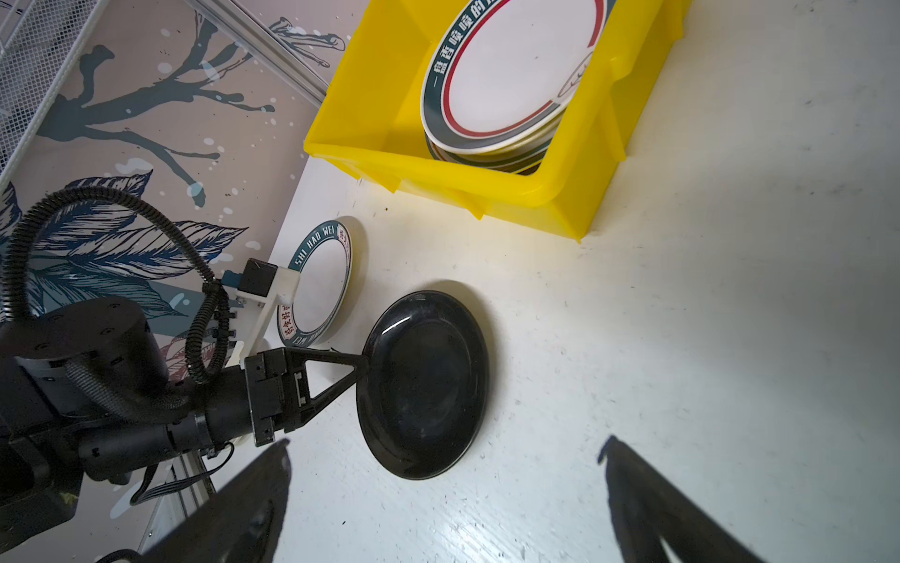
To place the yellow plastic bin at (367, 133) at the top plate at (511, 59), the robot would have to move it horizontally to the right in the image.
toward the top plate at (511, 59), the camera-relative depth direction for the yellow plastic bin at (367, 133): closer
